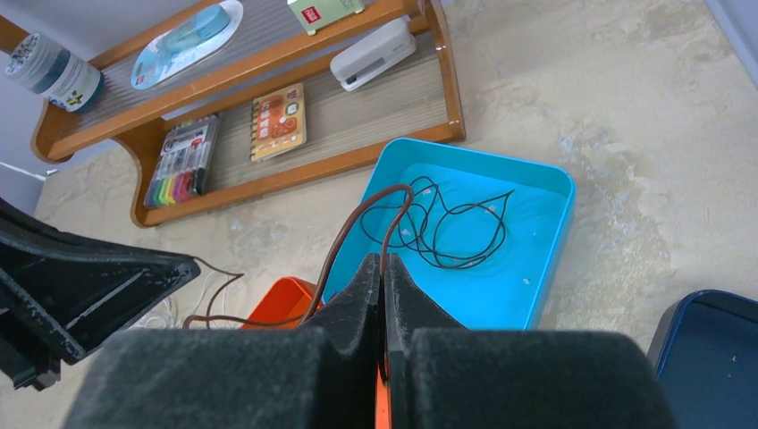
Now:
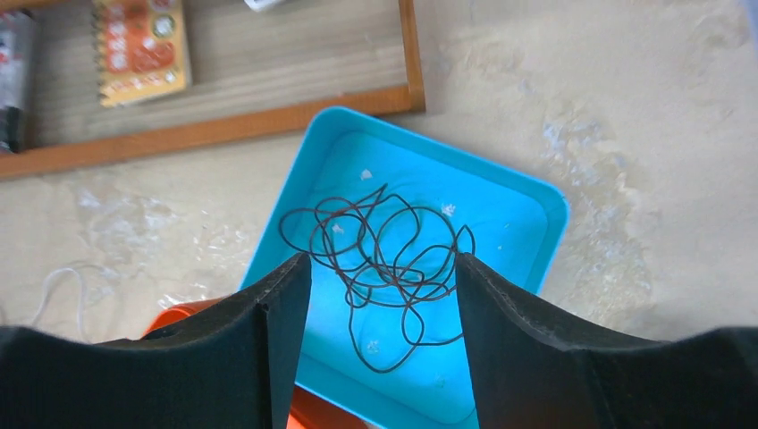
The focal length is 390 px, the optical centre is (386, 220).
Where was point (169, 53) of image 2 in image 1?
[294, 123]
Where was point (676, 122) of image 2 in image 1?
[674, 122]
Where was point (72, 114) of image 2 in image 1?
[233, 171]
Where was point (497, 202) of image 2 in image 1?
[525, 198]
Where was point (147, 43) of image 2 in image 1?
[281, 120]
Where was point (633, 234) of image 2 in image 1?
[646, 213]
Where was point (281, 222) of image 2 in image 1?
[359, 218]
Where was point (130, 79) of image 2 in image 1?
[269, 142]
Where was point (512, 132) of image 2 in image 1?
[534, 147]
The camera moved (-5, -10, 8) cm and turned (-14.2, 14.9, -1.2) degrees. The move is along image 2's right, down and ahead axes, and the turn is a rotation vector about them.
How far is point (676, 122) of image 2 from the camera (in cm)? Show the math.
Match in image 1: (674, 122)
Lens distortion: small
Corrected for the turn = (674, 122) rotated by (14.2, -14.9, 1.2) degrees = (560, 38)
Disparity in x = 560 - 676 = -116 px
Pixels from centre = 560 - 386 = 174 px
Depth = (focal length * move right - pixels from centre * move ahead) / disparity = (390 * (-5) - 174 * 8) / (-116) = (-1950 - 1392) / (-116) = -3342 / (-116) = 28.8 cm
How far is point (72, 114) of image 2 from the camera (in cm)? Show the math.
Match in image 1: (233, 171)
Lens distortion: small
Corrected for the turn = (233, 171) rotated by (14.2, -14.9, 1.2) degrees = (84, 44)
Disparity in y = 44 - 114 = -70 px
Pixels from centre = 44 - 220 = -176 px
Depth = (focal length * move down - pixels from centre * move ahead) / disparity = (390 * (-10) - (-176) * 8) / (-70) = (-3900 - (-1408)) / (-70) = -2492 / (-70) = 35.6 cm
